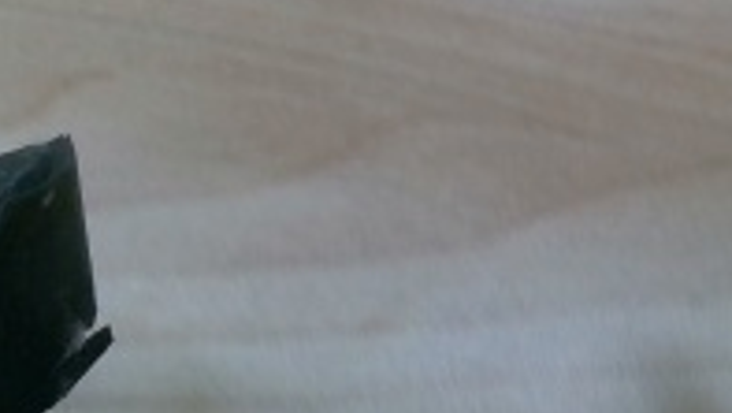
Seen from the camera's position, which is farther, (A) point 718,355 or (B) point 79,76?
(B) point 79,76

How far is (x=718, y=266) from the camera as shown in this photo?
0.420ft

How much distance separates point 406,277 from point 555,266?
2.4 cm

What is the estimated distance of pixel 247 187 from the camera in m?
0.134

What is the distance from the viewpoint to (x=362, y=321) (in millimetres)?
125

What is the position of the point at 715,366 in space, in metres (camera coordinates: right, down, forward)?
(0.053, 0.024, 0.122)

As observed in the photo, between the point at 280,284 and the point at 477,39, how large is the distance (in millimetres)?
57

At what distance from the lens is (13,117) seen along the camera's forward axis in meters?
0.140

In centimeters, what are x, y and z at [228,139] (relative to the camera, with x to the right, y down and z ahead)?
(-2.3, -1.1, 13.8)

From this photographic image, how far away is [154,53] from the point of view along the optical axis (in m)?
0.145

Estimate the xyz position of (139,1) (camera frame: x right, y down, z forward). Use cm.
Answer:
(-4.2, -3.8, 14.9)

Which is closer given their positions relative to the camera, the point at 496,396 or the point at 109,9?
the point at 496,396

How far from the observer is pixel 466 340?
12.4 cm

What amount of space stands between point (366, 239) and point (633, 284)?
43mm

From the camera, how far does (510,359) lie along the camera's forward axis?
0.123 meters

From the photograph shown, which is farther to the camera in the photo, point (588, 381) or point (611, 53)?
point (611, 53)

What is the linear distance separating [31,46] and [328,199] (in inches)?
2.41

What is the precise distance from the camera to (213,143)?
13.8 cm

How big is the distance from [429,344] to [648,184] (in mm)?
46

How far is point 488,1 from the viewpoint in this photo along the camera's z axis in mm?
149

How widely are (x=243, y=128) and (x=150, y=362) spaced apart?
4.0 centimetres
